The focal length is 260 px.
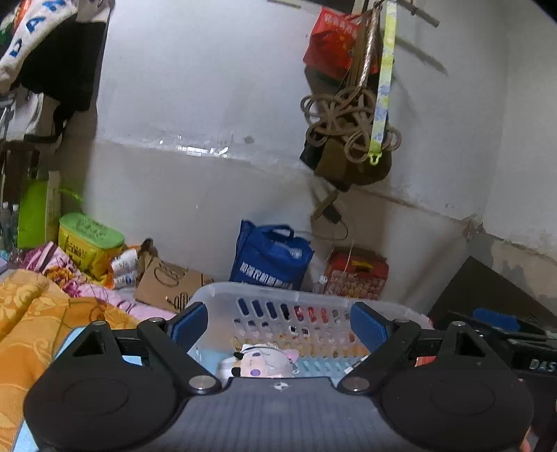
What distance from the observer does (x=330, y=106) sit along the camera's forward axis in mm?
657

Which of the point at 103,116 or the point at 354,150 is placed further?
the point at 103,116

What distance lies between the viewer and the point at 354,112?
627 mm

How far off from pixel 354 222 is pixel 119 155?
958mm

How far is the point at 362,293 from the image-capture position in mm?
1057

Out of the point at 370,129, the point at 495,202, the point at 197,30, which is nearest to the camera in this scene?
the point at 370,129

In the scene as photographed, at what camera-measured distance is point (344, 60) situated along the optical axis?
2.022 ft

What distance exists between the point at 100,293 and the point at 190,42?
37.03 inches

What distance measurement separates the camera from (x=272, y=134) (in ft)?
2.815

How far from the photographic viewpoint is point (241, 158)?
0.875 metres

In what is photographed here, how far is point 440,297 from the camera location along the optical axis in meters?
1.122

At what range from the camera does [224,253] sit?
987 mm

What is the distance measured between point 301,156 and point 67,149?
3.119 feet

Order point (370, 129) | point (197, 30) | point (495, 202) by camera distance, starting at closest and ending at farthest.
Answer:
point (370, 129) → point (197, 30) → point (495, 202)

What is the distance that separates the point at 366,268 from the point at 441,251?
440mm

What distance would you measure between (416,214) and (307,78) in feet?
2.340

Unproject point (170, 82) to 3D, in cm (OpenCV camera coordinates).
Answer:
(-38.9, -59.5, 74.5)

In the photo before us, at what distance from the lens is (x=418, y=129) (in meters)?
0.883

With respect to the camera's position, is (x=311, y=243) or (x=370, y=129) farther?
(x=311, y=243)

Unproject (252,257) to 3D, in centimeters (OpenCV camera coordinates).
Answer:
(-8.5, 3.7, 86.6)

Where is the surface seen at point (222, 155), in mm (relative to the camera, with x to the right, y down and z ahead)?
(-195, -323, 863)

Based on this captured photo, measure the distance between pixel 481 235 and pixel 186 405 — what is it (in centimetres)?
145.7
